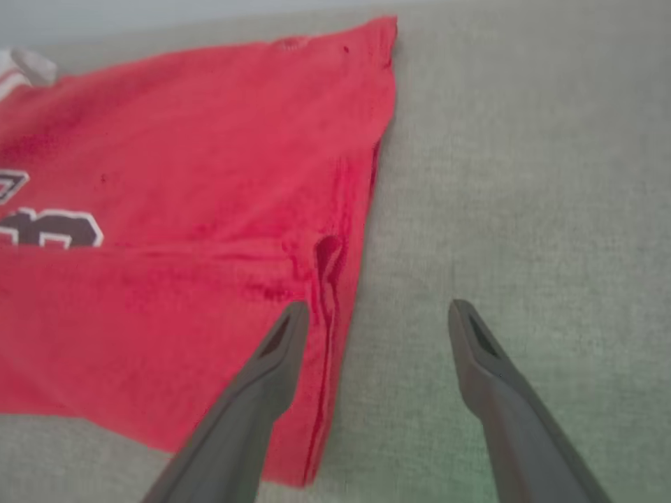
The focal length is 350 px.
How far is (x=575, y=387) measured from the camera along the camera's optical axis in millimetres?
127

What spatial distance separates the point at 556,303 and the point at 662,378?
1.89 inches

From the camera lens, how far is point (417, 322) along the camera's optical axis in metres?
0.15

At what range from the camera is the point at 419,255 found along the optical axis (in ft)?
0.54

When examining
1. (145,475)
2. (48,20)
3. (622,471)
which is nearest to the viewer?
(622,471)

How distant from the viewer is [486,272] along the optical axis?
0.15 meters

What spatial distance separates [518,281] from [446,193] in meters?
0.06

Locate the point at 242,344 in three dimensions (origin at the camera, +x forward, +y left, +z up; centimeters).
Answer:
(15.0, 3.9, -3.9)

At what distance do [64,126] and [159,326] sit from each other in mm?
172

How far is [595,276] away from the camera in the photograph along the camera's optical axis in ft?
0.46

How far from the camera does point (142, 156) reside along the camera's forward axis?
21.3cm

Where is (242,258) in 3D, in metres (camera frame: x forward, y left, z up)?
(0.164, 0.042, -0.003)

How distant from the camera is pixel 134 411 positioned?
0.492 feet

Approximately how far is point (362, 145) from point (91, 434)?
0.20 metres

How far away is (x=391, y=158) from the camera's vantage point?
0.620 feet

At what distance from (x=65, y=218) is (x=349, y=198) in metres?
0.16

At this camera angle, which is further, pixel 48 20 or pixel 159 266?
pixel 48 20

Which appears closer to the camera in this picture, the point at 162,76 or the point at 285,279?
the point at 285,279

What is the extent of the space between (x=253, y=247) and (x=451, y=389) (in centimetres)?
10.8

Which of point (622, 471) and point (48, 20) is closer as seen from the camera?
point (622, 471)

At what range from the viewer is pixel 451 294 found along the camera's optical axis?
152 millimetres

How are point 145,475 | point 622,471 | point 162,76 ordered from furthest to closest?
point 162,76, point 145,475, point 622,471

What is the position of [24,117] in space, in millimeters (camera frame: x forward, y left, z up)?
(240, 207, 89)
